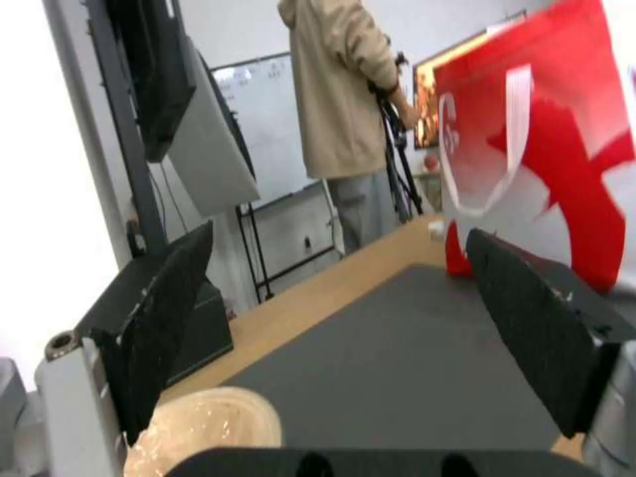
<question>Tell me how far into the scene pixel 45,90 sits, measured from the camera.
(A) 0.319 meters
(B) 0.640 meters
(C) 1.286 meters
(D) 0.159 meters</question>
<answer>(B) 0.640 meters</answer>
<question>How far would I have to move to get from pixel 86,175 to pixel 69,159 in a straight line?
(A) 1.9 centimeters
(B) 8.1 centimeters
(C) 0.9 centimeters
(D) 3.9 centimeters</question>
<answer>(D) 3.9 centimeters</answer>
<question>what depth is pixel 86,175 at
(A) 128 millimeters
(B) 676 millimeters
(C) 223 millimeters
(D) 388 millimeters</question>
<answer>(B) 676 millimeters</answer>
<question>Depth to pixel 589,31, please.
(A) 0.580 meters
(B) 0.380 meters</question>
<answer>(B) 0.380 meters</answer>
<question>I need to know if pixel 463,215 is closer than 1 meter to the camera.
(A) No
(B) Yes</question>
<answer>(B) Yes</answer>
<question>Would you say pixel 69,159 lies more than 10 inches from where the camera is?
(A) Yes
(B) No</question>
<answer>(A) Yes</answer>
